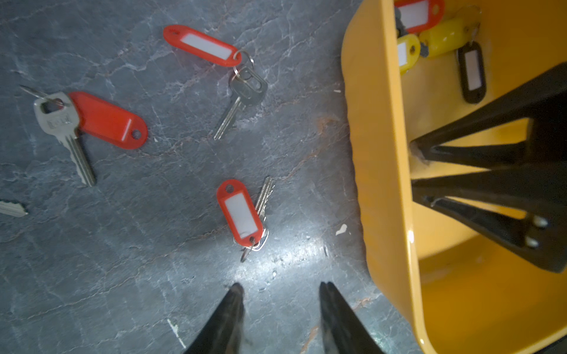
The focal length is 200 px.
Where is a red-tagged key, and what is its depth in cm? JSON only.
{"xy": [184, 37], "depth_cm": 12.5}
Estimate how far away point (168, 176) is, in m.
0.137
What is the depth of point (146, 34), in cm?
12.8
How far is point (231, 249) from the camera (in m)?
0.150
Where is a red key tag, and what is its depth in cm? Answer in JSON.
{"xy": [235, 202], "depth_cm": 14.5}
